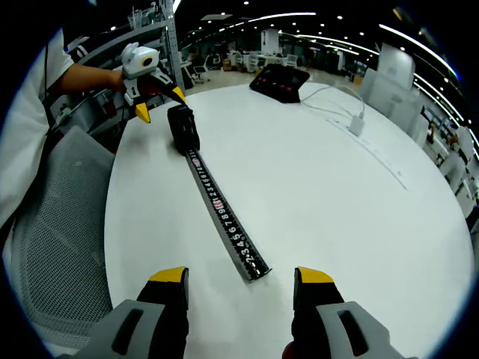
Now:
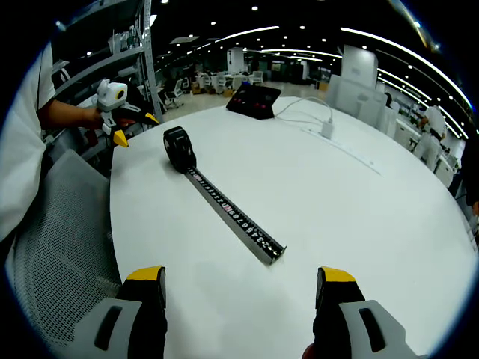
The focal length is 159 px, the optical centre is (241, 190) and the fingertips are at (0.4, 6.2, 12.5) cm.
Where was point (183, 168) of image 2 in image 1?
[184, 150]
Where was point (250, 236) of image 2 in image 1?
[234, 245]
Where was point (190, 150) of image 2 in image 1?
[193, 131]
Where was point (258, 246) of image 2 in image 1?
[240, 259]
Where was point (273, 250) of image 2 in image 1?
[256, 268]
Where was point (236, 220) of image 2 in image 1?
[223, 221]
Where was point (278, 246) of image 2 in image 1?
[263, 264]
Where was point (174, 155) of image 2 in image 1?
[175, 135]
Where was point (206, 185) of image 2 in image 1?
[204, 172]
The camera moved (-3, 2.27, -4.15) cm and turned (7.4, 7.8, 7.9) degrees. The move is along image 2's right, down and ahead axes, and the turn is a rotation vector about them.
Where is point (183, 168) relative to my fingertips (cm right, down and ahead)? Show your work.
Same point in image 1: (184, 150)
Lens distortion: small
Without the rotation = (184, 150) rotated by (-7.4, -7.8, -7.9) degrees = (156, 179)
Disparity in x = 156 - 183 = -27 px
Pixels from centre = 156 - 241 = -85 px
Depth = (focal length * move right - pixels from centre * move ahead) / disparity = (159 * (-3) - (-85) * (-4.15)) / (-27) = (-477 - 352.75) / (-27) = -829.75 / (-27) = 30.7 cm
Right of the camera ~ -11.8 cm
Down from the camera ~ -4.4 cm
From the fingertips = (right, down, depth) - fingertips = (-11.8, -4.4, 30.7) - (0.4, 6.2, 12.5) = (-12.2, -10.6, 18.2) cm
Would the fingertips close on that exact spot? no
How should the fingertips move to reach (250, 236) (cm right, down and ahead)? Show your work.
Same point in image 1: (234, 245)
Lens distortion: small
Without the rotation = (234, 245) rotated by (-7.4, -7.8, -7.9) degrees = (221, 272)
Disparity in y = 272 - 236 = 36 px
Pixels from centre = 272 - 190 = 82 px
Depth = (focal length * move down - pixels from centre * move ahead) / disparity = (159 * 2.27 - 82 * (-4.15)) / 36 = (360.93 - (-340.3)) / 36 = 701.23 / 36 = 19.5 cm
Right of the camera ~ 1.1 cm
Down from the camera ~ 5.9 cm
From the fingertips = (right, down, depth) - fingertips = (1.1, 5.9, 19.5) - (0.4, 6.2, 12.5) = (0.7, -0.3, 7.0) cm
Would the fingertips close on that exact spot? no
